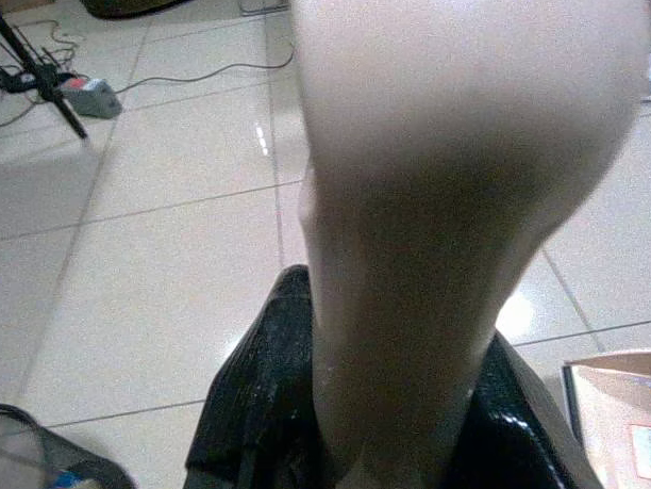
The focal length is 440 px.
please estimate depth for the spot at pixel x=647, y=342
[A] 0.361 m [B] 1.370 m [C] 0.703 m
C
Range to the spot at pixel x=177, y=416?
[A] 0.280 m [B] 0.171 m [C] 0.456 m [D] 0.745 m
D
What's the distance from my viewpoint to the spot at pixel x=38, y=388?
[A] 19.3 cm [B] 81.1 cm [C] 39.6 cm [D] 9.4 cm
B
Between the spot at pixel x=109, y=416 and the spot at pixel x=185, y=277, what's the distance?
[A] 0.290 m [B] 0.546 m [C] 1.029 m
A
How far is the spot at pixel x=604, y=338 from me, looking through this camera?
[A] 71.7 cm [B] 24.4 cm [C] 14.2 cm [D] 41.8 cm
A
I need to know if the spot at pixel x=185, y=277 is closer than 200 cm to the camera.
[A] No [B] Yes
B
